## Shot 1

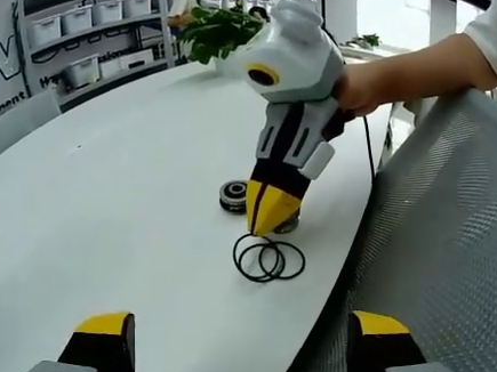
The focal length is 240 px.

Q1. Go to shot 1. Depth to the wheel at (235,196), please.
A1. 10.7 inches

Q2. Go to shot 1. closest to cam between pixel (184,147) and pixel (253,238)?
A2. pixel (253,238)

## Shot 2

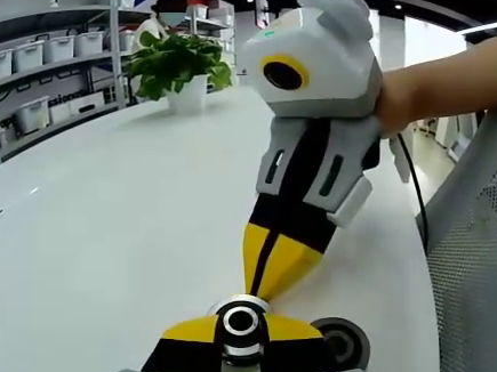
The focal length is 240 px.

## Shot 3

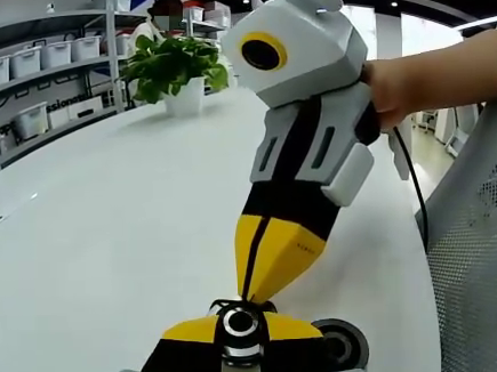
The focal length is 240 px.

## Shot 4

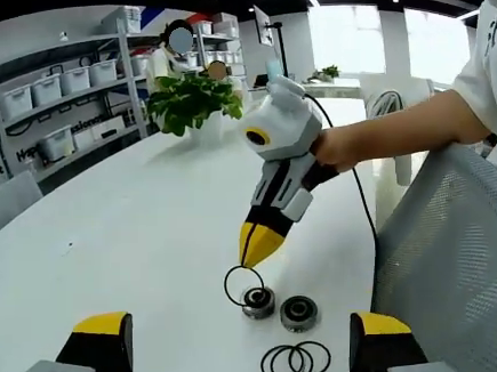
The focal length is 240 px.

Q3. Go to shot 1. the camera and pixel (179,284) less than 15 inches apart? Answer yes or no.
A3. yes

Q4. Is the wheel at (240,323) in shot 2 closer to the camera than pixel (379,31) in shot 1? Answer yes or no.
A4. yes

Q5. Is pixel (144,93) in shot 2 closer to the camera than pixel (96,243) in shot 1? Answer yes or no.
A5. no

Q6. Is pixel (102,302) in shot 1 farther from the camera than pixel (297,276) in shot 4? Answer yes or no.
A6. no

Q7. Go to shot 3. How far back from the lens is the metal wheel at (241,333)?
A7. 4.2 inches

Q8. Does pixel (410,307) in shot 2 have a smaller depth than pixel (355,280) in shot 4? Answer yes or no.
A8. yes

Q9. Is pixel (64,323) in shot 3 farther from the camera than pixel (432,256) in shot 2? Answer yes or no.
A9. no

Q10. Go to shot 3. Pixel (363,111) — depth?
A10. 4.5 inches

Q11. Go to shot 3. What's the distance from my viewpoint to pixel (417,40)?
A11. 143.3 inches

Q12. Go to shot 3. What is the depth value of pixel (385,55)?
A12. 162.9 inches

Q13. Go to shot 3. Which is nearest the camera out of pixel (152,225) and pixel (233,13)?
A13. pixel (152,225)

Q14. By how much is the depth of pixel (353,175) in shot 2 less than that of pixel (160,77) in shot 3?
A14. 21.8 inches

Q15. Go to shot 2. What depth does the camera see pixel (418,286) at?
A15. 5.7 inches

